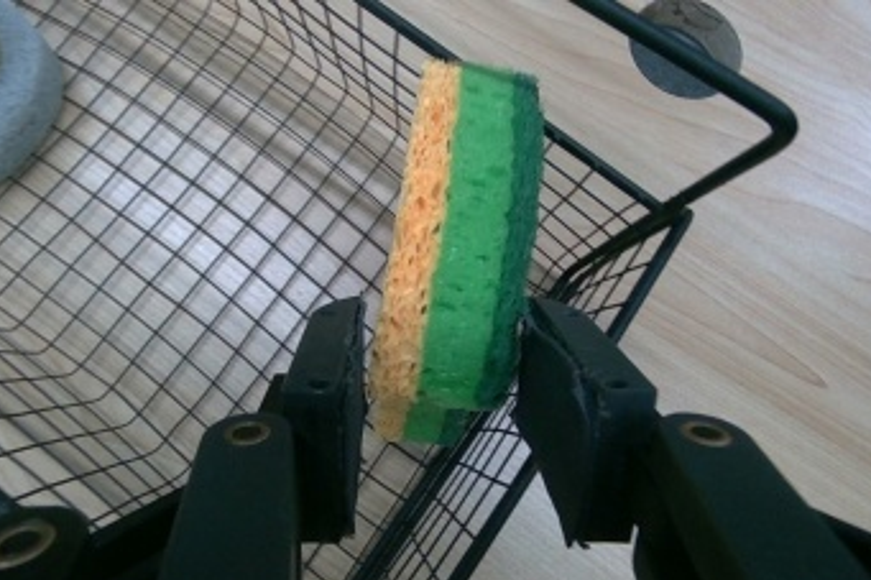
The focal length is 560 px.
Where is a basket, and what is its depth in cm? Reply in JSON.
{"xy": [88, 302], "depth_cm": 19.7}
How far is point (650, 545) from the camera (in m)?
0.067
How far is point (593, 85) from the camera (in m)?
0.229
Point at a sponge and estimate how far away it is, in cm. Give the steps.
Location: (445, 348)
Edge pixels: (431, 439), (488, 71)
Size in pixels = sqrt((488 - 431)**2 + (439 - 71)**2) = 372 px
Actual size ~ 6.4 cm
Distance = focal length * actual size / size in pixels = 560 * 6.4 / 372 = 9.6 cm
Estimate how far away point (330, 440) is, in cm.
7.3
